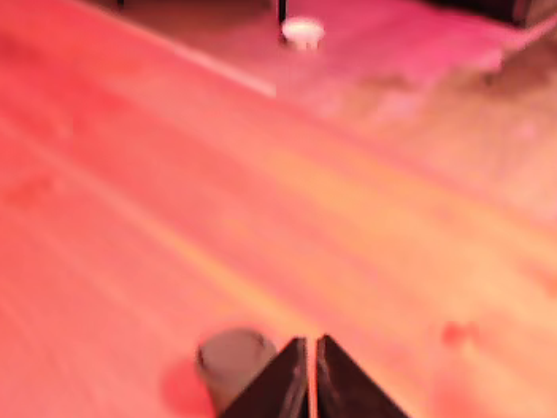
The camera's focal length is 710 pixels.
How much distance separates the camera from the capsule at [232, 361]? Approximately 12.0 inches.
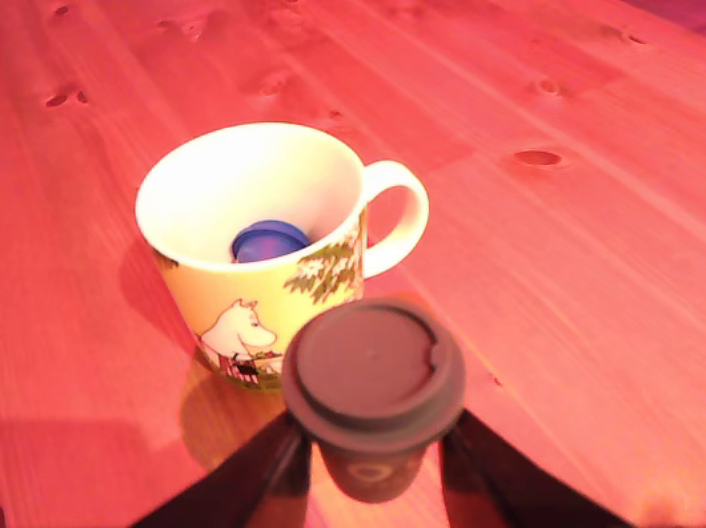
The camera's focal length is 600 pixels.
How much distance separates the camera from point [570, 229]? Approximately 12.2 inches.
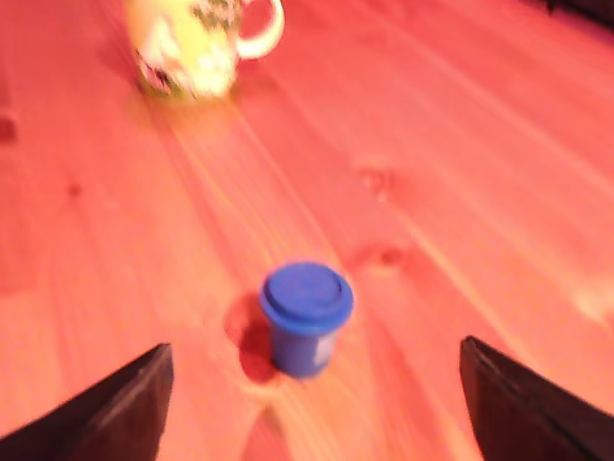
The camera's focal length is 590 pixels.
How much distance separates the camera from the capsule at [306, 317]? Approximately 8.4 inches.
